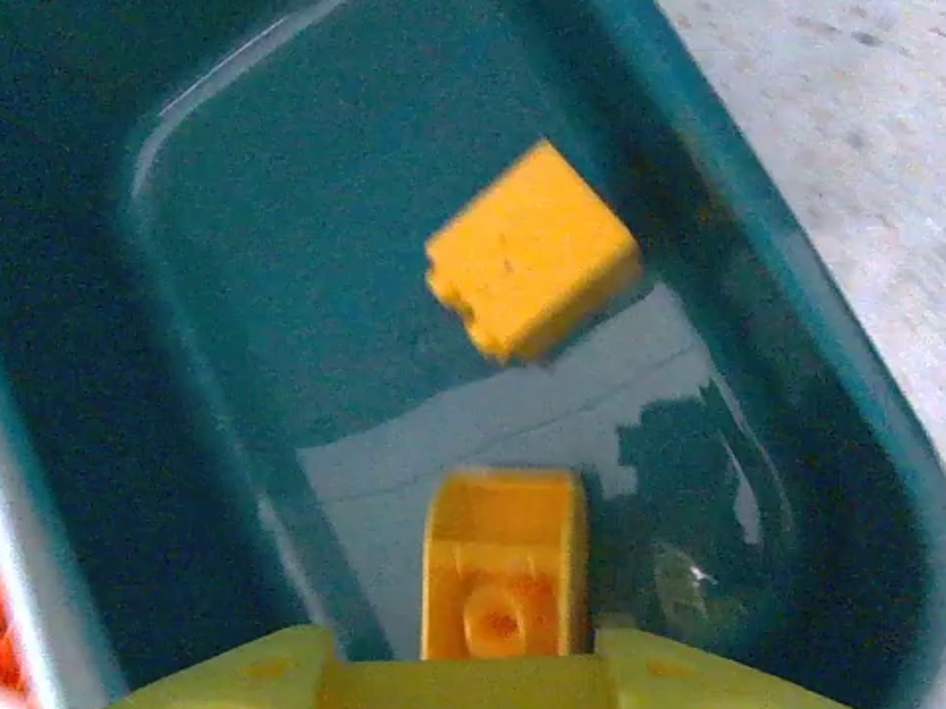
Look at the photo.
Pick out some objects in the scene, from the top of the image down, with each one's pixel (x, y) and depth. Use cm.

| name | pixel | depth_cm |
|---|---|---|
| orange toy block | [538, 251] | 17.8 |
| orange toy block | [506, 553] | 16.8 |

